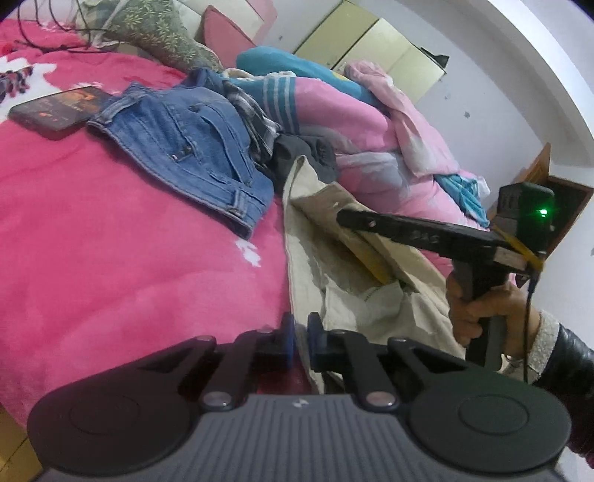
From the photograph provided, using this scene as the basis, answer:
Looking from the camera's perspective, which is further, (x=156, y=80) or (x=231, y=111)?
(x=156, y=80)

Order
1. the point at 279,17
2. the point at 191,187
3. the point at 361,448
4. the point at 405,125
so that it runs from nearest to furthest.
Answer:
1. the point at 361,448
2. the point at 191,187
3. the point at 405,125
4. the point at 279,17

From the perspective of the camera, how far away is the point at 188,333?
0.113m

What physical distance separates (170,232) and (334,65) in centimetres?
223.9

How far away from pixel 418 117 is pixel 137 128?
70.9 cm

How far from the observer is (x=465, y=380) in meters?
0.063

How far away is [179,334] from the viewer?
10.8cm

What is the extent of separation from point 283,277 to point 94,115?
0.223 m

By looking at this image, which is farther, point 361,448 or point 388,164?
point 388,164

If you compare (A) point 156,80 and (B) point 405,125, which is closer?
(A) point 156,80

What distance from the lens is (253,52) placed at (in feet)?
2.256

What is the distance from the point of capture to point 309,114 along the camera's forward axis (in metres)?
0.596

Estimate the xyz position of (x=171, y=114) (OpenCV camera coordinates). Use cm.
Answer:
(-12.2, -13.6, 22.2)

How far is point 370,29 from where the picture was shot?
5.253 feet

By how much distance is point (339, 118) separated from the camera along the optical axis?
1.979 feet

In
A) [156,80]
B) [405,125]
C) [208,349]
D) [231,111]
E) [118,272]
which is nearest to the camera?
[208,349]

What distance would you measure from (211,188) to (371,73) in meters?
0.732

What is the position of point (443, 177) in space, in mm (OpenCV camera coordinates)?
(470, -255, 787)

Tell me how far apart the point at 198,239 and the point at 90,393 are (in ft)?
0.444

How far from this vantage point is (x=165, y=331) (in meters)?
0.105

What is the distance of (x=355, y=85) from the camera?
2.181 ft

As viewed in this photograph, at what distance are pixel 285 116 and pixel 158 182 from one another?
49.4 centimetres

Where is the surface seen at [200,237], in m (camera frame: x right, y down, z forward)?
(-0.067, -0.012, 0.181)
